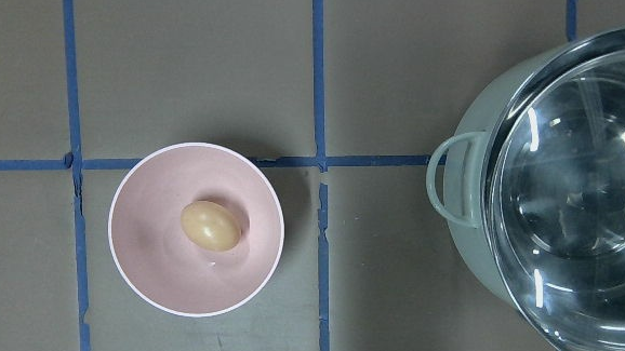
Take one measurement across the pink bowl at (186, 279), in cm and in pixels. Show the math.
Actual span: about 14.8 cm
Edge pixels: (196, 143), (196, 315)
Span in pixels = 315 - 143 = 172 px
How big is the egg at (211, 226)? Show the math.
Actual span: about 5.9 cm
Edge pixels: (181, 211), (239, 240)
Span in pixels = sqrt((239 - 181)^2 + (240 - 211)^2) = 65 px
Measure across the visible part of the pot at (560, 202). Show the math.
Actual span: about 21.6 cm
Edge pixels: (554, 50), (554, 346)
Span in pixels = 346 - 50 = 296 px
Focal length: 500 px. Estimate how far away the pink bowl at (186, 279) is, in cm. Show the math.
Distance from the camera = focal length * actual span / span in pixels = 500 * 14.8 / 172 = 43.0 cm
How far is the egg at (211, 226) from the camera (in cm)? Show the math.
Distance from the camera = focal length * actual span / span in pixels = 500 * 5.9 / 65 = 45.4 cm
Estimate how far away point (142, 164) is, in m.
0.418
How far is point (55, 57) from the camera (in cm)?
48.1
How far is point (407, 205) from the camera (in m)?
0.493
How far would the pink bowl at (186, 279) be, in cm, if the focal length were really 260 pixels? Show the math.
Distance from the camera = focal length * actual span / span in pixels = 260 * 14.8 / 172 = 22.4 cm
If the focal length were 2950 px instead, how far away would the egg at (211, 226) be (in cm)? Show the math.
Distance from the camera = focal length * actual span / span in pixels = 2950 * 5.9 / 65 = 267.8 cm
